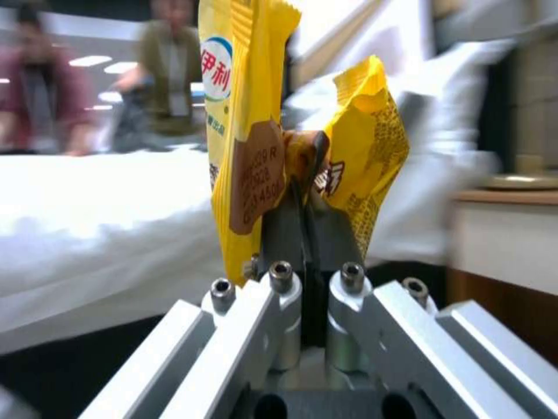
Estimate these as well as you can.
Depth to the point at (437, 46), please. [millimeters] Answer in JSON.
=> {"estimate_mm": 816}
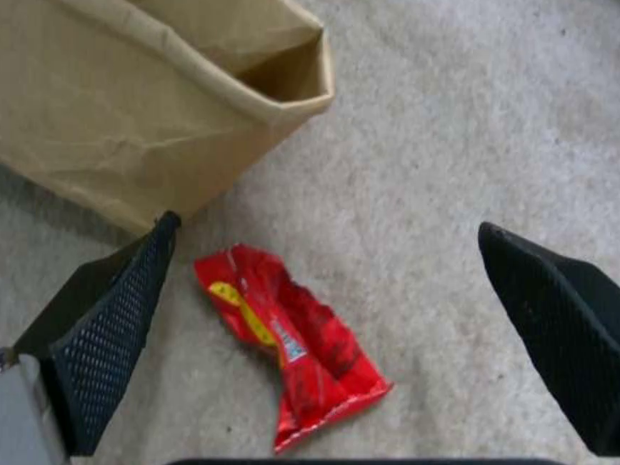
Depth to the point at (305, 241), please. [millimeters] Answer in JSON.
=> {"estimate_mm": 175}
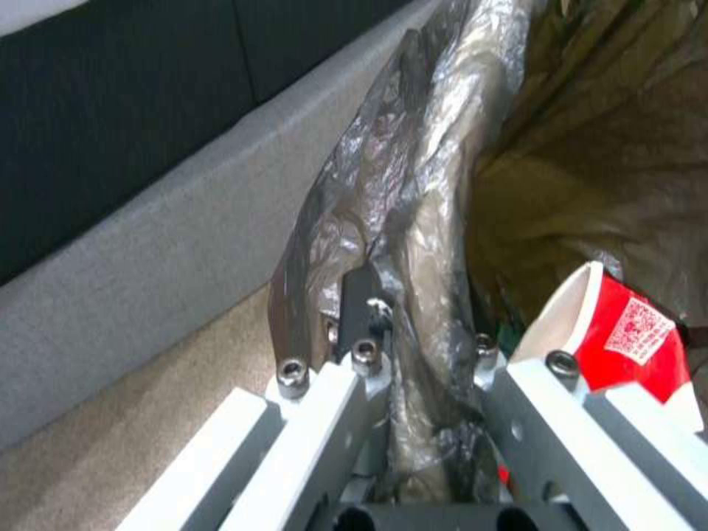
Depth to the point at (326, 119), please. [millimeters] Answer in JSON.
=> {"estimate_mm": 481}
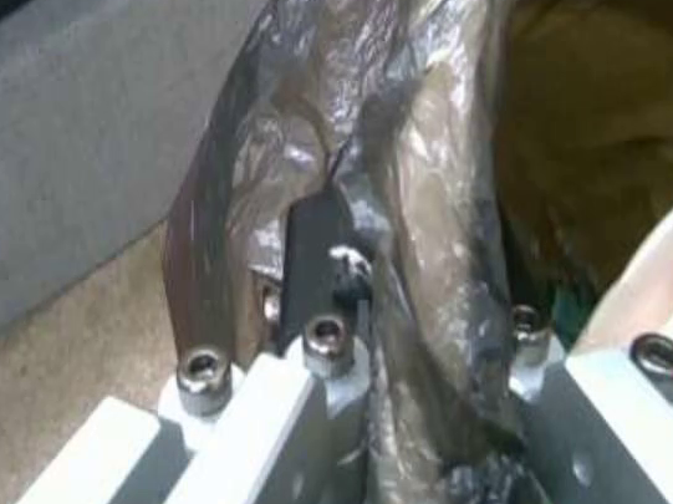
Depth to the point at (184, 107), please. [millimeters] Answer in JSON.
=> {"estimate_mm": 473}
